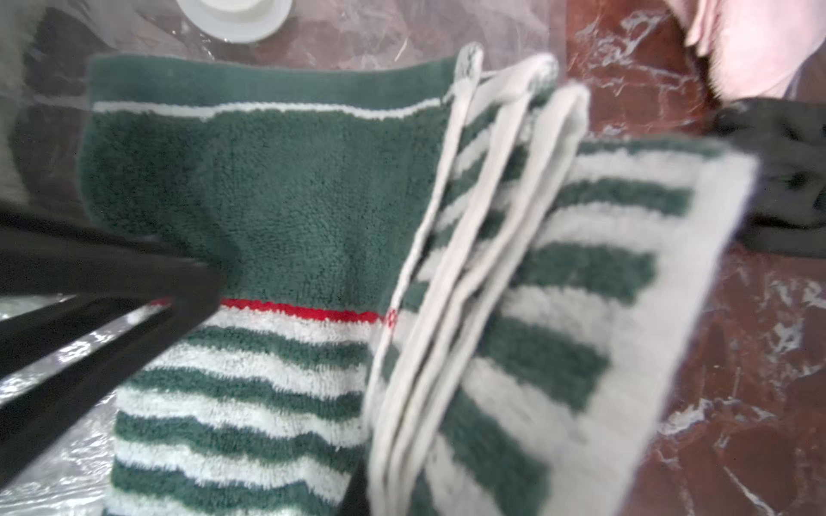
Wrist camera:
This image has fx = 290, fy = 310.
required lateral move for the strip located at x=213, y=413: Left.
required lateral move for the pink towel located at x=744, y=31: Right.
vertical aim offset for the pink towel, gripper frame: Up: 4.9 inches.
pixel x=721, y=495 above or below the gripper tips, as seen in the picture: Below.
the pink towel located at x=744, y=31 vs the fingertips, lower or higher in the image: Higher.
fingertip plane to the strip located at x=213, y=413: 0.4 inches.
